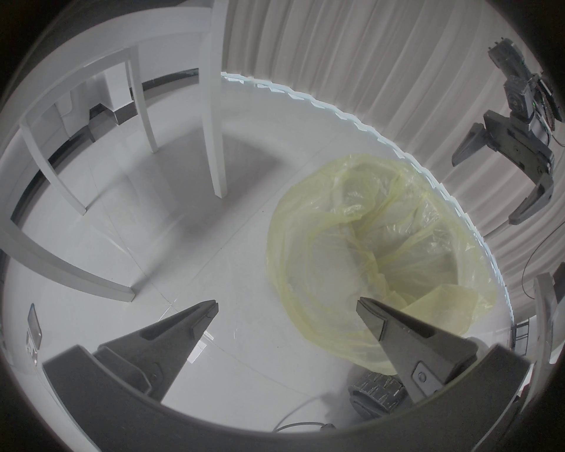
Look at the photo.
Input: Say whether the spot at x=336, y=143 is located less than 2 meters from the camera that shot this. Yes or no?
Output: Yes.
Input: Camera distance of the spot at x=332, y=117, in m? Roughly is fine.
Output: ~0.94 meters.
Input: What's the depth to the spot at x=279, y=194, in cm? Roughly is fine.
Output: ~44 centimeters.
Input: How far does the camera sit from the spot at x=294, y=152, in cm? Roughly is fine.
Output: ~57 centimeters.
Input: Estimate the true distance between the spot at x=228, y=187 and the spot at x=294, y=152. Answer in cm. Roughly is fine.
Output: ~31 centimeters.
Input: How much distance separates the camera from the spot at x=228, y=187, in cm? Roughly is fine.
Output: ~41 centimeters.
